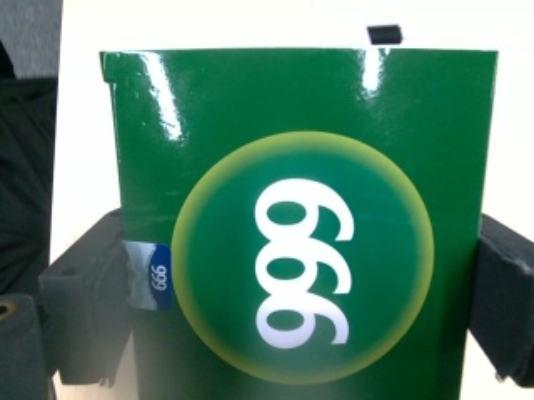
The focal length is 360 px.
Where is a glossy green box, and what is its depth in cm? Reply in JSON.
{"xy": [304, 152], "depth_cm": 7.1}
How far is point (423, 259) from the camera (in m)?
0.075
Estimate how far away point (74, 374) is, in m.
0.069
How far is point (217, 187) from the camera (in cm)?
7.3
